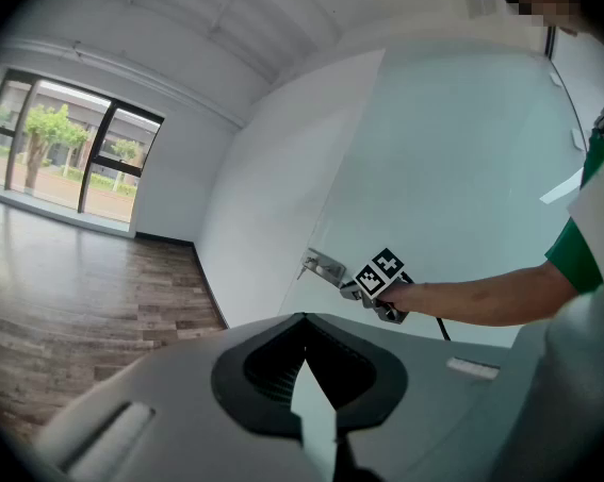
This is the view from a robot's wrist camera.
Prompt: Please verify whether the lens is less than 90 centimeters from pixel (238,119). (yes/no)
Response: No.

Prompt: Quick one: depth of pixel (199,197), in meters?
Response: Approx. 2.059 meters.

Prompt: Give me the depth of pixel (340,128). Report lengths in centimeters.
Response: Approx. 79.2 centimeters.

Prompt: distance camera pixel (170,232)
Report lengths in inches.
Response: Approx. 76.7 inches.

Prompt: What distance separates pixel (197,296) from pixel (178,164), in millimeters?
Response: Approx. 1727 millimeters.

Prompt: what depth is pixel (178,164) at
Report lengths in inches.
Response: Approx. 68.2 inches.

